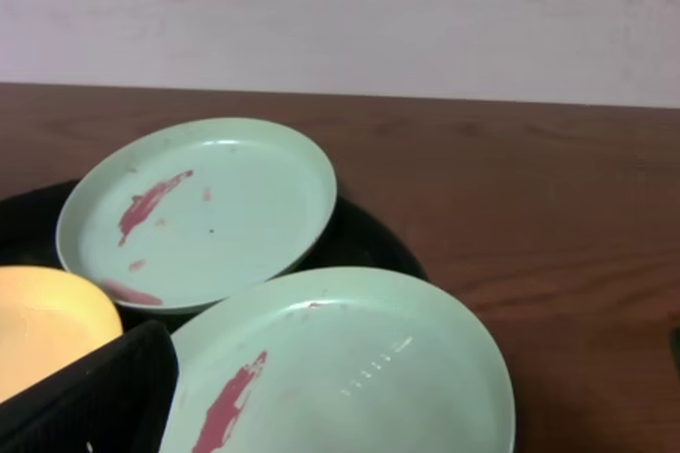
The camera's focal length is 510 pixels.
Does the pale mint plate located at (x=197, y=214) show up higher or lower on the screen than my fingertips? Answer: The pale mint plate located at (x=197, y=214) is higher in the image.
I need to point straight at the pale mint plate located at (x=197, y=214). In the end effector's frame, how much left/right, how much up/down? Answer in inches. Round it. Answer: To line the gripper up with the pale mint plate located at (x=197, y=214) in its own frame, it should move 6 inches left and 4 inches down.
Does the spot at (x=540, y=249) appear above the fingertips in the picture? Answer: Yes.
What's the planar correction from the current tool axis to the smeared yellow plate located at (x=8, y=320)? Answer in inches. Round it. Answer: Move the gripper 9 inches left and 5 inches down.
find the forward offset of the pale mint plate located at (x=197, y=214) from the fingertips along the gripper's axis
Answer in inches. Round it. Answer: 10 inches or so.
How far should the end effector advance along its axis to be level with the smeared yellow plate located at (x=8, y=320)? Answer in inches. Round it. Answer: 6 inches more.
